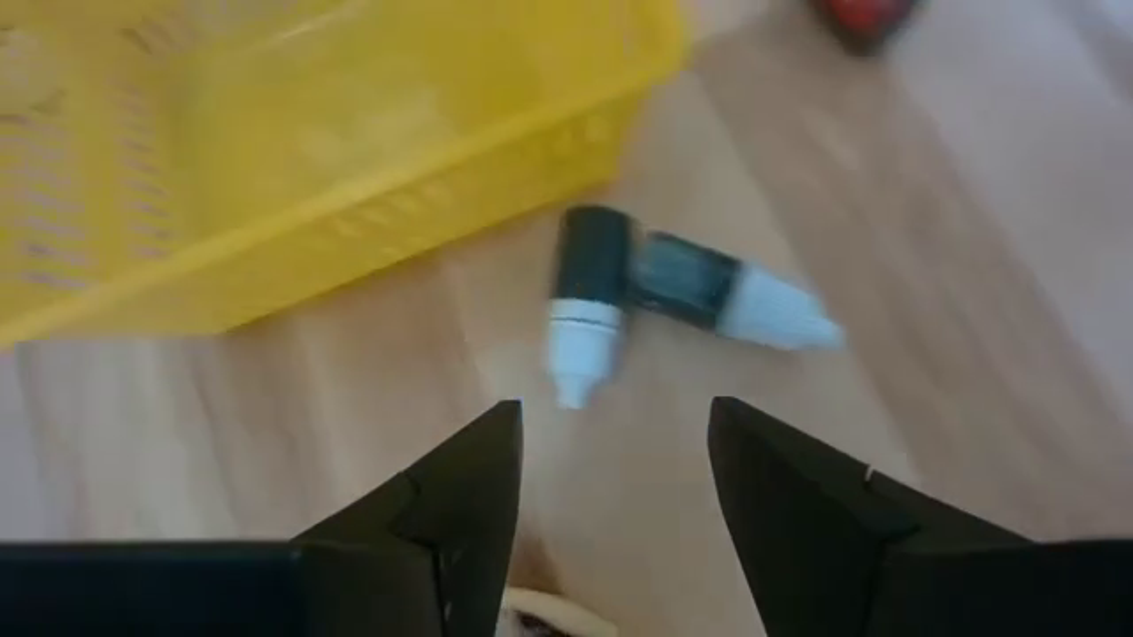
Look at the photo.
Question: Hey, how wide's the small white bottle at x=595, y=232?
Answer: 1.7 cm

Question: Please estimate how far the yellow basket at x=257, y=144 lies from the small white bottle at x=595, y=232.
Answer: 11.5 cm

Question: The small white bottle at x=595, y=232 and the yellow basket: which of them is farther from the lens?
Answer: the yellow basket

Question: In the real world, how long is the small white bottle at x=595, y=232?
Answer: 5.0 cm

